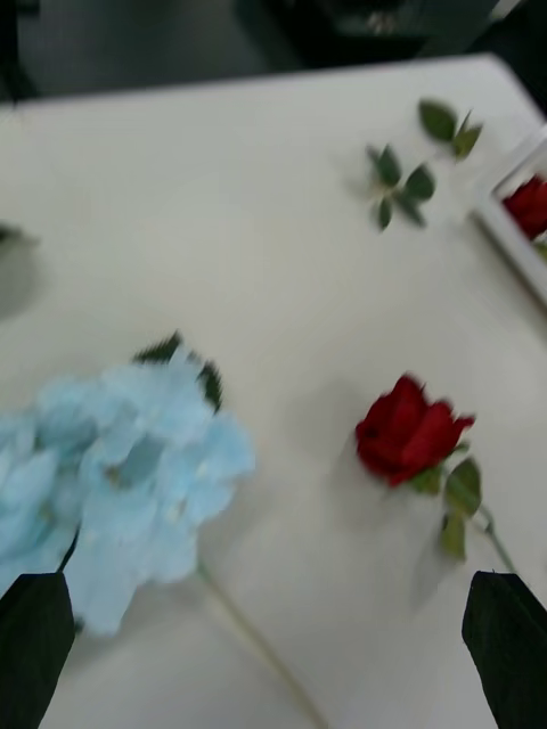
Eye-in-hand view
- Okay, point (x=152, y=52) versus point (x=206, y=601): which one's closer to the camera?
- That would be point (x=206, y=601).
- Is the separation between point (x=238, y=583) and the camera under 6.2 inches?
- No
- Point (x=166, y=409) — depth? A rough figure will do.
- Roughly 9 inches from the viewpoint.
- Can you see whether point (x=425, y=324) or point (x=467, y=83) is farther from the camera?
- Point (x=467, y=83), I'd say.
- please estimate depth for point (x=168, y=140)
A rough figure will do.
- The depth is 16 inches.
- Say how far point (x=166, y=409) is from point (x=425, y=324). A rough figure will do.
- They're about 13 inches apart.
